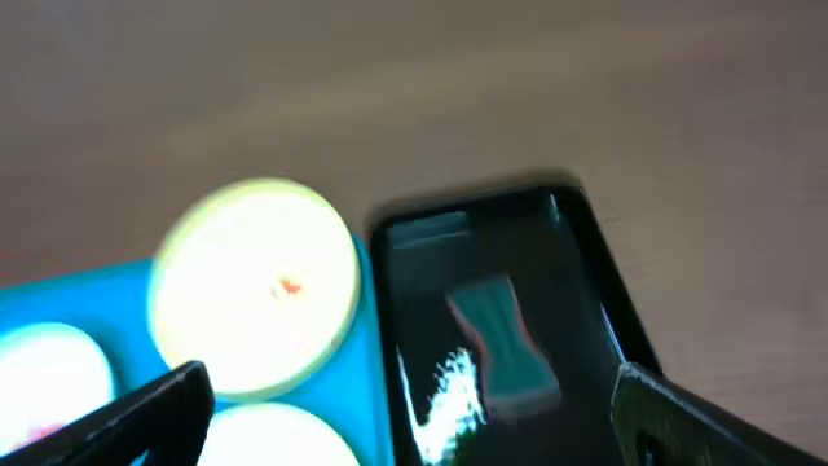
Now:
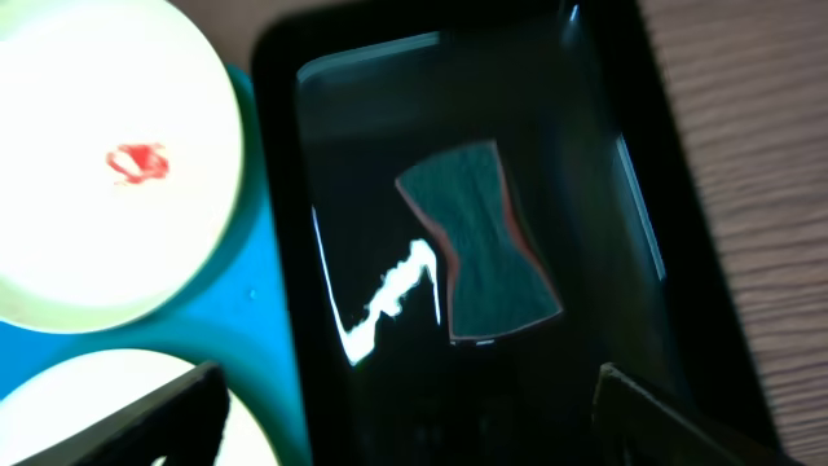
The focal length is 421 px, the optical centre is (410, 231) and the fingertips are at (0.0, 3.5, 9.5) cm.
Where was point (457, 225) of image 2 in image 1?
[487, 328]
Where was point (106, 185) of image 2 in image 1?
[263, 298]
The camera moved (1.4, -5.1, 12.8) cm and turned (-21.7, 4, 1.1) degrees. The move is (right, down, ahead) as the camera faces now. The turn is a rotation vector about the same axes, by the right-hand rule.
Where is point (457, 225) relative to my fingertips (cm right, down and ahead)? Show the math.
In image 1: (487, 328)
Lens distortion: small
Without the rotation = (487, 328) rotated by (21.7, -4, -1.1) degrees = (456, 165)
Disparity in y = 165 - 225 = -60 px
Pixels from centre = 165 - 231 = -66 px
Depth = (focal length * move down - pixels from centre * move ahead) / disparity = (421 * (-5.1) - (-66) * 12.8) / (-60) = (-2147.1 - (-844.8)) / (-60) = -1302.3 / (-60) = 21.7 cm
Right of the camera = (x - centre x) * depth / focal length = (457 - 410) * 21.7 / 421 = 2.4 cm
Down from the camera = (y - centre y) * depth / focal length = (225 - 231) * 21.7 / 421 = -0.3 cm
Offset = (right, down, depth) - fingertips = (2.4, -0.3, 21.7) - (0.0, 3.5, 9.5) = (2.4, -3.8, 12.2) cm
Between the fingers? no
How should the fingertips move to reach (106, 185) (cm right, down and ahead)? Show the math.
In image 1: (263, 298)
Lens distortion: small
Without the rotation = (263, 298) rotated by (21.7, -4, -1.1) degrees = (227, 139)
Disparity in x = 227 - 106 = 121 px
Pixels from centre = 227 - 410 = -183 px
Depth = (focal length * move right - pixels from centre * move ahead) / disparity = (421 * 1.4 - (-183) * 12.8) / 121 = (589.4 - (-2342.4)) / 121 = 2931.8 / 121 = 24.2 cm
Right of the camera: about -17.7 cm
Down from the camera: about -2.6 cm
Offset = (right, down, depth) - fingertips = (-17.7, -2.6, 24.2) - (0.0, 3.5, 9.5) = (-17.7, -6.1, 14.7) cm
Between the fingers? no
